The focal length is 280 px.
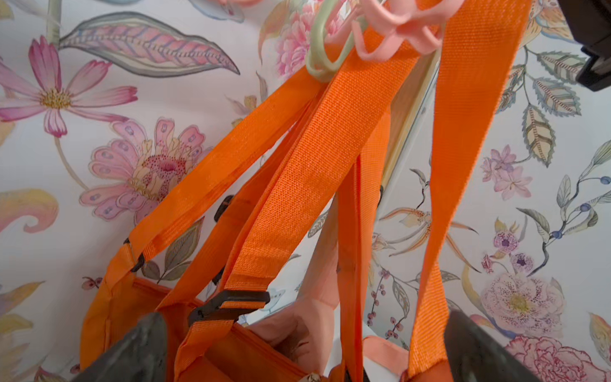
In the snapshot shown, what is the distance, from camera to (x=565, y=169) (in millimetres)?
467

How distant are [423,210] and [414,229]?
46 mm

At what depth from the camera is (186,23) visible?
270 millimetres

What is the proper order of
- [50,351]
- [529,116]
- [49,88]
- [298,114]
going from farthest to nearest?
[529,116], [50,351], [49,88], [298,114]

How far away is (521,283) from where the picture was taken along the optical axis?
51.8cm

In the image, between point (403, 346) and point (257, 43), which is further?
point (403, 346)

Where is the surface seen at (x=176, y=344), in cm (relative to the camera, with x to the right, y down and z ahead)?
(-11.9, 13.1, 27.2)

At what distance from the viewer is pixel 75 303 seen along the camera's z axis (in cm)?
33.5

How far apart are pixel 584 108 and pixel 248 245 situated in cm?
58.1

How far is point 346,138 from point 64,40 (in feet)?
0.784

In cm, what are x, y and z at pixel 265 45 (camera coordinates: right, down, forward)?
(-5.0, -16.8, 33.7)

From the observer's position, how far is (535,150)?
19.34 inches

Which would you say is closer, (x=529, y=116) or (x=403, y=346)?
(x=529, y=116)

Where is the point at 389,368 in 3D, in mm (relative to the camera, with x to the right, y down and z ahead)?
(165, 322, 576)

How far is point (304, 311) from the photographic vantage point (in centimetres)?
31.2

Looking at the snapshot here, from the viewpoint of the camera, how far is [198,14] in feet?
0.897

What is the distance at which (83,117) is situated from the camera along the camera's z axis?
0.252m

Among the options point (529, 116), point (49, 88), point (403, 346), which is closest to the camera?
point (49, 88)

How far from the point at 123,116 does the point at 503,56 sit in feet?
1.022

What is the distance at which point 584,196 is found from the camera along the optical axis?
454 millimetres

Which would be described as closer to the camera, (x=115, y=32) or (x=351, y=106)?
(x=351, y=106)

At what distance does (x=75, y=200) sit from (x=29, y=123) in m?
0.079

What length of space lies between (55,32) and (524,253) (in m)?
0.695
